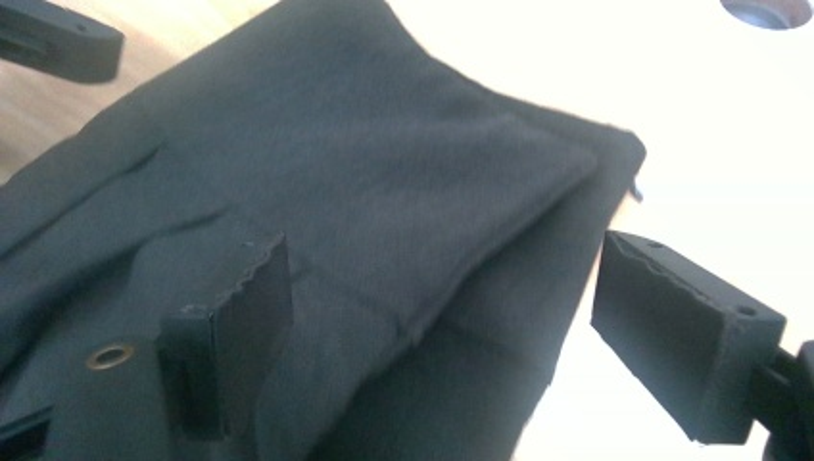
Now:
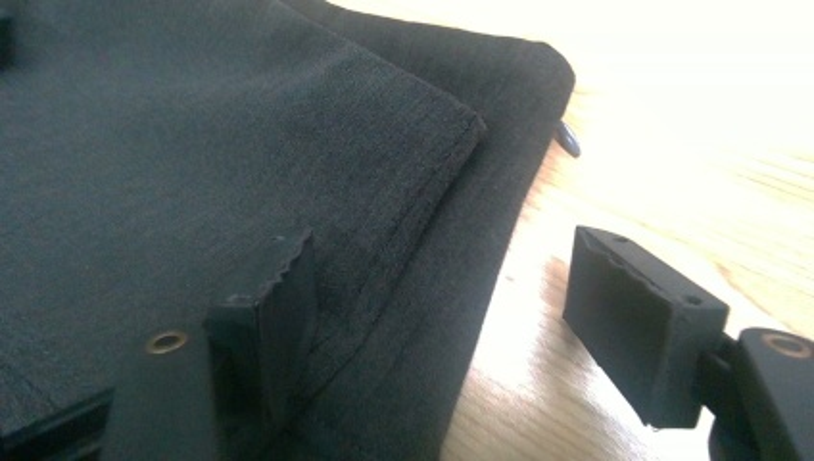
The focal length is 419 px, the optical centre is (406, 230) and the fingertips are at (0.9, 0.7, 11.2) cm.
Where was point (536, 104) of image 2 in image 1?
[623, 165]
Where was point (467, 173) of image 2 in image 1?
[570, 200]
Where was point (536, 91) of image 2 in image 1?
[623, 157]
